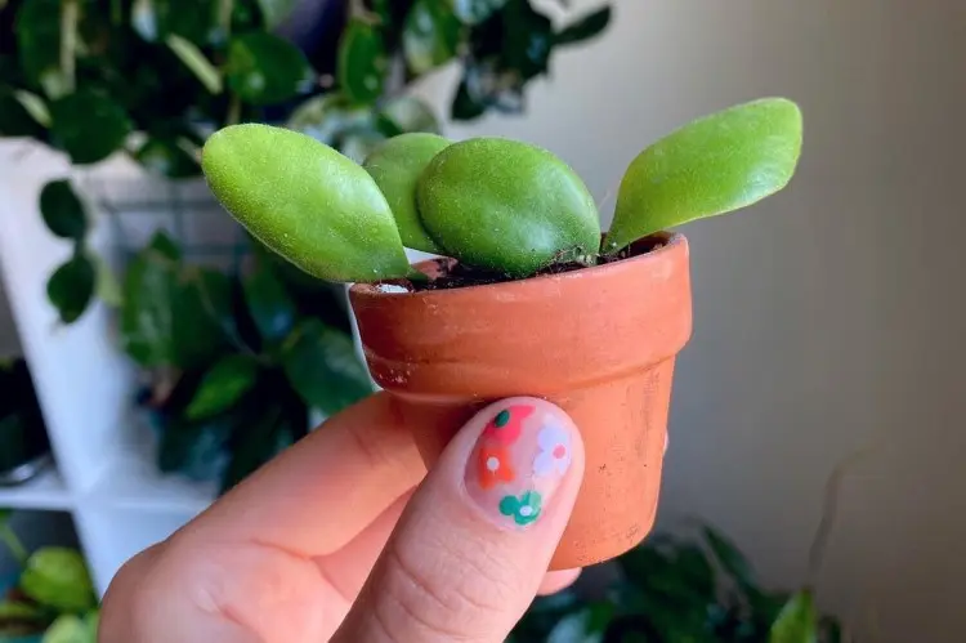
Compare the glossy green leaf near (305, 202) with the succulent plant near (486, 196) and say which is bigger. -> The succulent plant
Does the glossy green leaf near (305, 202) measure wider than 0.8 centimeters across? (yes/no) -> Yes
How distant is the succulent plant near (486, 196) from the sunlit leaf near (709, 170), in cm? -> ~4 centimeters
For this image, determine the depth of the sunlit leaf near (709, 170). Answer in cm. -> ~20 centimeters
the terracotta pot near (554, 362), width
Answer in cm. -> ~5 centimeters
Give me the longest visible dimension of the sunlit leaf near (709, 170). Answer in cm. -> ~4 centimeters
